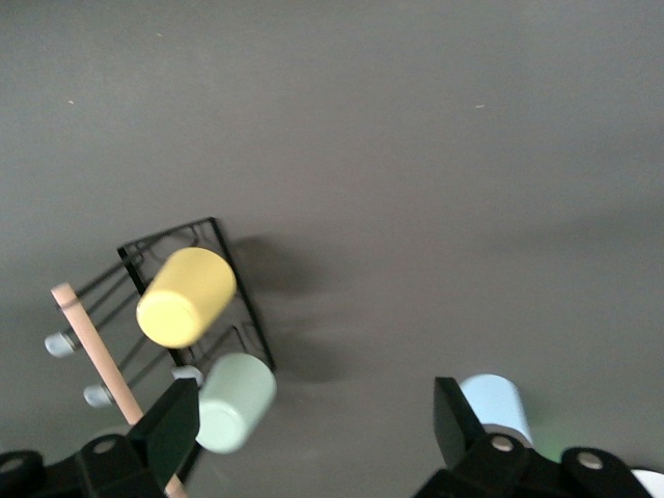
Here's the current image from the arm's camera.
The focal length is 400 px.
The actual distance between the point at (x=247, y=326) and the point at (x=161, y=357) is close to 14 centimetres.
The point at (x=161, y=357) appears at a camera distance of 56 centimetres.
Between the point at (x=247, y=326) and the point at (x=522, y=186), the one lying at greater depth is the point at (x=247, y=326).
